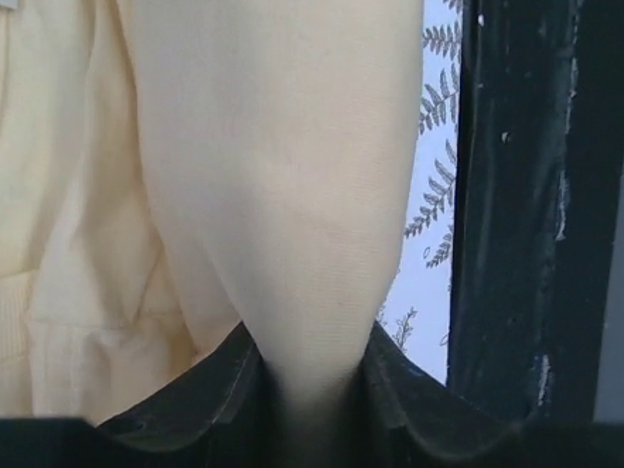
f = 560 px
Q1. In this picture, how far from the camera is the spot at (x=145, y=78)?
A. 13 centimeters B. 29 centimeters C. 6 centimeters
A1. A. 13 centimeters

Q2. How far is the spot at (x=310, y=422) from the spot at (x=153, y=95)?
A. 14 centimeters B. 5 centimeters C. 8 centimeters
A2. C. 8 centimeters

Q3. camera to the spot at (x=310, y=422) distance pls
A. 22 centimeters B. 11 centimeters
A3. B. 11 centimeters

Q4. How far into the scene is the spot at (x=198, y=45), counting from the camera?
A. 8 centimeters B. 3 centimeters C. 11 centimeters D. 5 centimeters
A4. C. 11 centimeters

